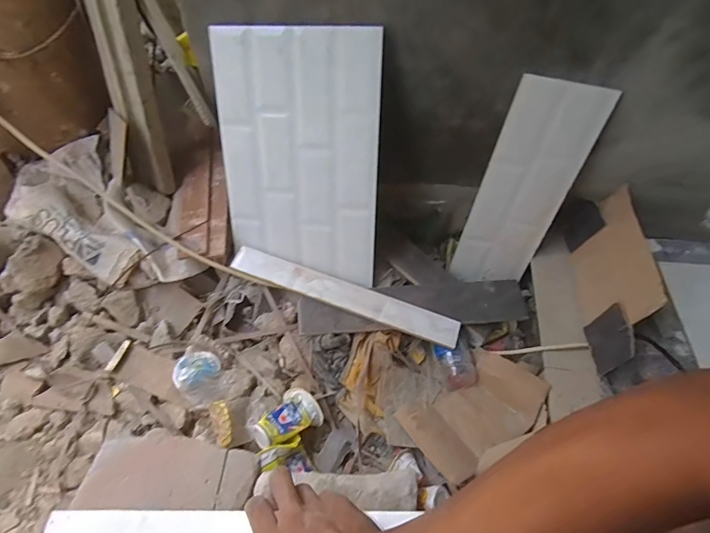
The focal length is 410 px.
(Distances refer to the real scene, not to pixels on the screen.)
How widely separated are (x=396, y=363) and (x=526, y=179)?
0.369 metres

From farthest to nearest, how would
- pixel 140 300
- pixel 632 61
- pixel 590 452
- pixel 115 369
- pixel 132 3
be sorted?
1. pixel 140 300
2. pixel 115 369
3. pixel 132 3
4. pixel 632 61
5. pixel 590 452

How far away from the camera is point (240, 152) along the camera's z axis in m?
0.643

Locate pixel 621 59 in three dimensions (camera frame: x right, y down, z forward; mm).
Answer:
(342, -267, 523)

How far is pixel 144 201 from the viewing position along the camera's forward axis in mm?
736

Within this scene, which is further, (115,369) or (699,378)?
(115,369)

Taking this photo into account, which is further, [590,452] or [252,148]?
[252,148]

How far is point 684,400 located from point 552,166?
0.481 m

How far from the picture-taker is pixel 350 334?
2.221ft

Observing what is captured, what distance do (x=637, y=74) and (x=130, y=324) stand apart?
2.767 feet

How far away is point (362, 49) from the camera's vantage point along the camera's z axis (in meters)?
0.541

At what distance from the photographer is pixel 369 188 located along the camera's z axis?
628mm

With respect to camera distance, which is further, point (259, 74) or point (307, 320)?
point (307, 320)

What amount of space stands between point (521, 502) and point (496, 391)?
0.397m

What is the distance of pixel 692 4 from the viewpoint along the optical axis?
46.5cm

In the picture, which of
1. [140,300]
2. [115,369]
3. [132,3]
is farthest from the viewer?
[140,300]

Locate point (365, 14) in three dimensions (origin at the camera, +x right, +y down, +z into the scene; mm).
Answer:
(14, -332, 537)

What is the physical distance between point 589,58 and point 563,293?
1.200ft

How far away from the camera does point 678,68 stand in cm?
51.3

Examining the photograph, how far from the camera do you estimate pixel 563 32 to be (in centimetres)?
51.2

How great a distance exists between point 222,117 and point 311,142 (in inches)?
5.69

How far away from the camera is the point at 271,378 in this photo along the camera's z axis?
0.671 m

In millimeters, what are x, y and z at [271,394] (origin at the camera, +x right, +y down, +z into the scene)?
(-135, 208, 659)
